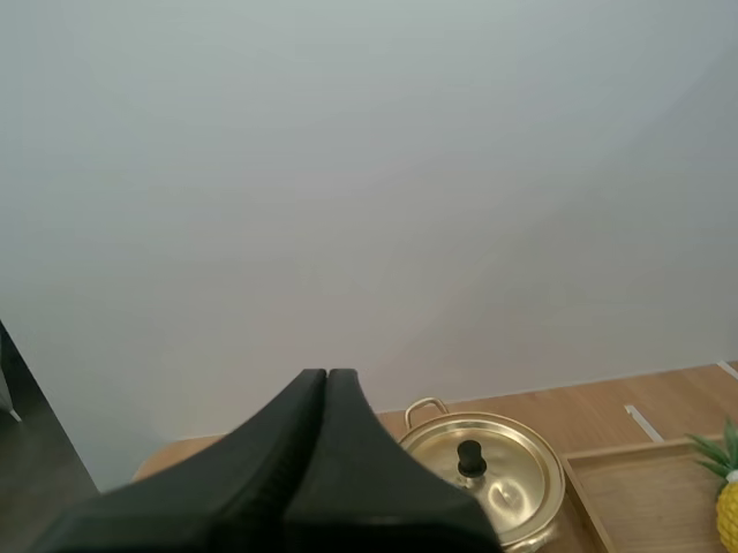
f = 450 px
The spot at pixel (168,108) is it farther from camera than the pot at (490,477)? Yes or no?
Yes.
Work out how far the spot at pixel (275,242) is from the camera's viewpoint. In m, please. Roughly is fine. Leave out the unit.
0.55
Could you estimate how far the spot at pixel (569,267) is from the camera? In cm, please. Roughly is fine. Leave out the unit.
57
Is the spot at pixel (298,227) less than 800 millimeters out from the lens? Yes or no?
Yes.
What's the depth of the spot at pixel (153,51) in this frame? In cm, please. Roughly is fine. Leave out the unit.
46
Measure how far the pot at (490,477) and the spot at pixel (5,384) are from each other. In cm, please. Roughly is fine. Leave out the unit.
198
